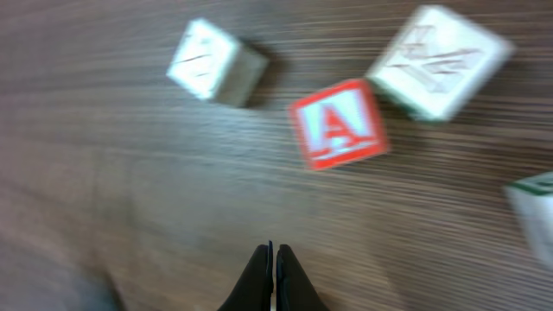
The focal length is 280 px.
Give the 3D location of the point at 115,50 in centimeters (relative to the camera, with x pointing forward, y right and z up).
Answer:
(19.6, -11.2, 7.3)

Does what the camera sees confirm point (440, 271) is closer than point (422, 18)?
No

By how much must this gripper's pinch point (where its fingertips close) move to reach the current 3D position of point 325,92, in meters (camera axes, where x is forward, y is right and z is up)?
(0.015, 0.020, 0.059)

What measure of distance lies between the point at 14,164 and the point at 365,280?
12.23 inches

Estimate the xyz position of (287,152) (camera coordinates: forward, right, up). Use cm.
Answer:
(14.9, 0.7, 0.1)

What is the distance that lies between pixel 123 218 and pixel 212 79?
13.4 centimetres

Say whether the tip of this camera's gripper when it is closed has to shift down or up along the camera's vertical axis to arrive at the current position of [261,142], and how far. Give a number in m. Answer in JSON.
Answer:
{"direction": "up", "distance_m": 0.042}

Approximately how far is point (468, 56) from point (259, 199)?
114mm

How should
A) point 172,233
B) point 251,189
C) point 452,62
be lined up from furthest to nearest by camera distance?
1. point 172,233
2. point 251,189
3. point 452,62

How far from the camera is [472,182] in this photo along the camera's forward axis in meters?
0.118

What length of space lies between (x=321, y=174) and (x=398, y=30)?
0.075 metres

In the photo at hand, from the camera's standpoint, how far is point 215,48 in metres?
0.129

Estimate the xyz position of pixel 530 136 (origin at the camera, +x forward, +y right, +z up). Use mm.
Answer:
(109, 101, 7)

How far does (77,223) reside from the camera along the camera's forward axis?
0.223 metres

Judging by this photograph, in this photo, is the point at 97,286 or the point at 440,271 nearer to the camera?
the point at 440,271

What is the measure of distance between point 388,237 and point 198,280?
0.119 meters

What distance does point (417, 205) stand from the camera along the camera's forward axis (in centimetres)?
12.6

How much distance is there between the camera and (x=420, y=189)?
12.6 centimetres

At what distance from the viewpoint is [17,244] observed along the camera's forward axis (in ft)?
0.849

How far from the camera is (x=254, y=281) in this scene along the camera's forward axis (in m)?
0.067

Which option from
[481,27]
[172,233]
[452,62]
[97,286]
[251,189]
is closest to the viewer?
[452,62]

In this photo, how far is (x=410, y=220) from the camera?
0.128m

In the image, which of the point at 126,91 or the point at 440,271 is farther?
the point at 126,91

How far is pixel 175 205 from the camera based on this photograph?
0.182 meters

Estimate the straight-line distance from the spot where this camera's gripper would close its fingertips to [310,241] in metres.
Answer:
0.057

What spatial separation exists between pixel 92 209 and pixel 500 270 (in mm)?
255

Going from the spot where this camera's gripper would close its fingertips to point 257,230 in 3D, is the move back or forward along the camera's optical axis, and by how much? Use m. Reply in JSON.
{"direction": "forward", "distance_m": 0.064}
